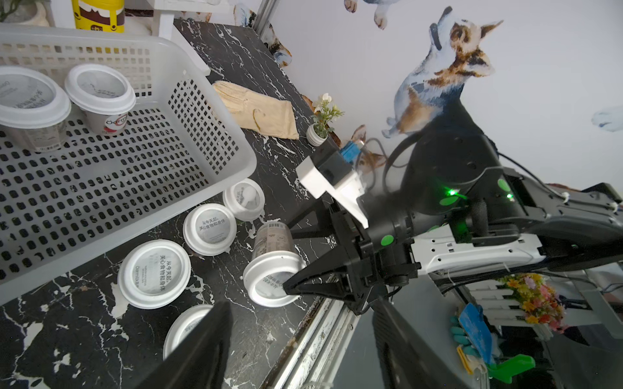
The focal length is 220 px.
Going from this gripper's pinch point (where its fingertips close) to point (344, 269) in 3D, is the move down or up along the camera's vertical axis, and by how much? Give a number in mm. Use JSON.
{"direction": "down", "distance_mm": 31}

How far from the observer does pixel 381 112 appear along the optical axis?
67.4cm

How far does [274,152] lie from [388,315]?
0.50 m

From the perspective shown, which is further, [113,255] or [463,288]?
[463,288]

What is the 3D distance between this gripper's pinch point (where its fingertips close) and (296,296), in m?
0.20

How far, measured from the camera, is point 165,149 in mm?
390

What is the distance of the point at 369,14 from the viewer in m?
0.60

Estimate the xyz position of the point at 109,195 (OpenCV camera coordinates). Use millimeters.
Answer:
(-277, 8, 309)

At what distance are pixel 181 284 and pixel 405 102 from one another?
26.29 inches

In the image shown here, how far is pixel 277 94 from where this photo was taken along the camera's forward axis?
0.66 meters

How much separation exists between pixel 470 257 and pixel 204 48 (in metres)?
0.75

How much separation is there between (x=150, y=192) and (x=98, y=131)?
0.359ft

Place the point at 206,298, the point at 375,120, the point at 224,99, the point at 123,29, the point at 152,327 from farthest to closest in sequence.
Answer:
1. the point at 375,120
2. the point at 224,99
3. the point at 123,29
4. the point at 206,298
5. the point at 152,327

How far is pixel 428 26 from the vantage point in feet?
1.77

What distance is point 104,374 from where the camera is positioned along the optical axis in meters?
0.24

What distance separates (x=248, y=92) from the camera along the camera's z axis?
22.63 inches

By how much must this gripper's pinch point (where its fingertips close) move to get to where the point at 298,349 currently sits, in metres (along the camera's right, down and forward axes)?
(-0.012, 0.212, 0.286)

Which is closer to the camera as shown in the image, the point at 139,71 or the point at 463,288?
the point at 139,71

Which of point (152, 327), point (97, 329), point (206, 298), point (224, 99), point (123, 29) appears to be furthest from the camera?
point (224, 99)

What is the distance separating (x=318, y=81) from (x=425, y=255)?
1.963 feet

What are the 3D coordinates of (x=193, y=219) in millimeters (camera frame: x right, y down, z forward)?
(-151, 38, 296)

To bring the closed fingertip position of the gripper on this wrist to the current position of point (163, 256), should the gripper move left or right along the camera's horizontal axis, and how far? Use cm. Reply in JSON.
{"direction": "left", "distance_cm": 17.3}

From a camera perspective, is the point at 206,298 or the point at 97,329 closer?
the point at 97,329

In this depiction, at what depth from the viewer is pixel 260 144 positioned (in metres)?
0.53

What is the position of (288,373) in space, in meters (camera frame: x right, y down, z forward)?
(-0.026, 0.283, 0.358)

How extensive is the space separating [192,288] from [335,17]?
0.74 meters

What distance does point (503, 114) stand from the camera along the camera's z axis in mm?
523
